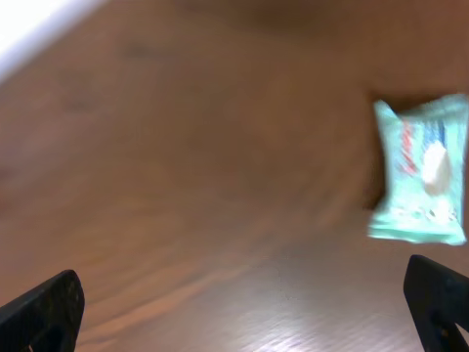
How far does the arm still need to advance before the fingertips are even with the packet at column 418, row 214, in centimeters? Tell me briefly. About 17.1 cm.
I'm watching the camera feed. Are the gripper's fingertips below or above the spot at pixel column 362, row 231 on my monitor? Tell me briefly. In the picture, the gripper's fingertips are below the spot at pixel column 362, row 231.
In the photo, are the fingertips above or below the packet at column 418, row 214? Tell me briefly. The fingertips appear below the packet at column 418, row 214 in the photo.
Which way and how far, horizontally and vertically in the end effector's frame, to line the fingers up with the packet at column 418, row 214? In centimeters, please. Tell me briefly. Go 16.4 cm to the right and 7.9 cm down.
